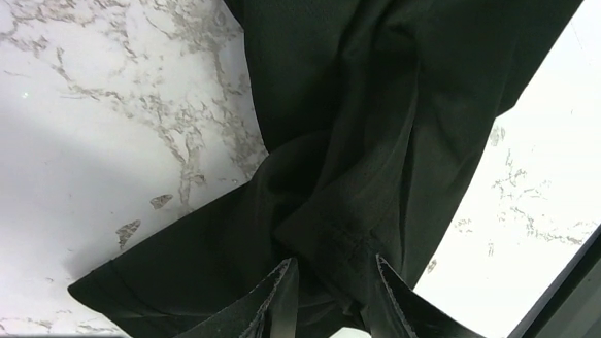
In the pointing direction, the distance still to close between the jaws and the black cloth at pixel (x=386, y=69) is 79 millimetres.
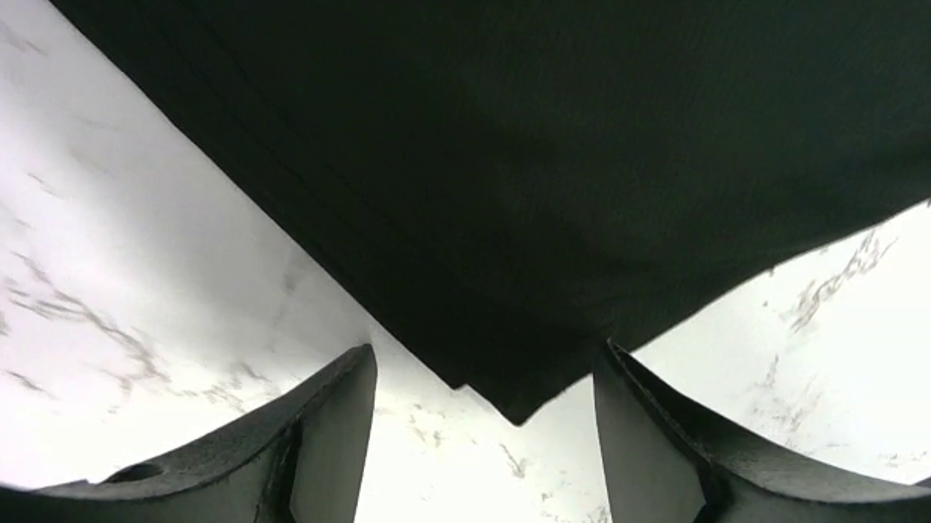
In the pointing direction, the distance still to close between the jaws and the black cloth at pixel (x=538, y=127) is 20 millimetres.
